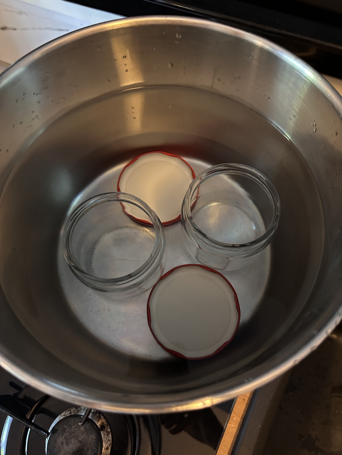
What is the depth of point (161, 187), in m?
0.322
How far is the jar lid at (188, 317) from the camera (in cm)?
29.7
